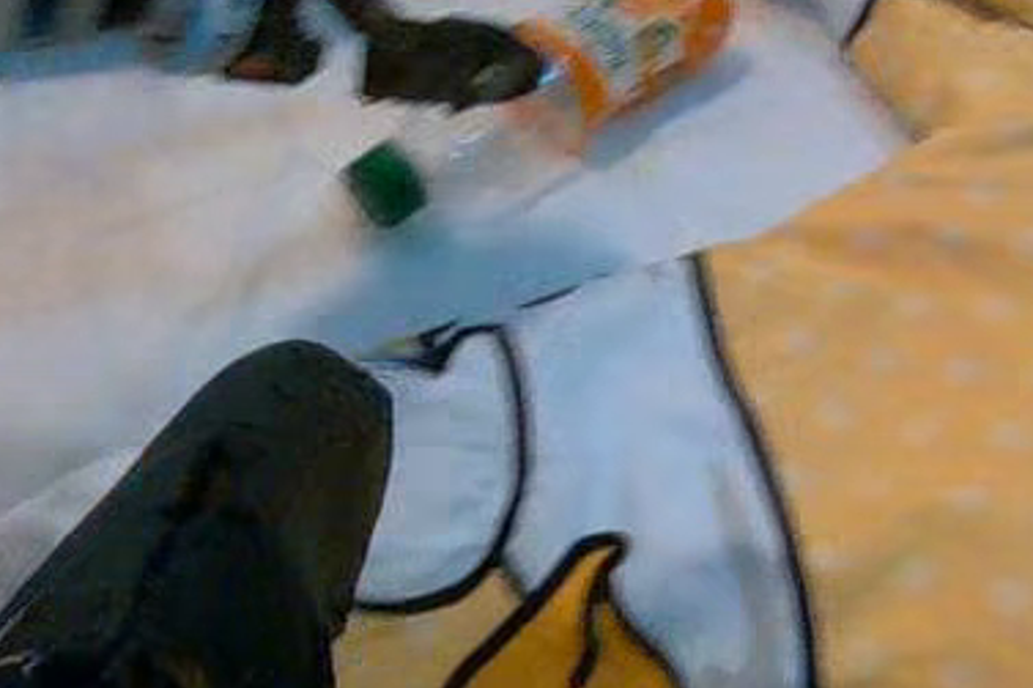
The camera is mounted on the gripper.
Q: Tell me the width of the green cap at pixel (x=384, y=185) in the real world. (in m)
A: 0.025 m or so.
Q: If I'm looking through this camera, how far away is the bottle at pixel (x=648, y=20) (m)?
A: I'd estimate 0.444 m.
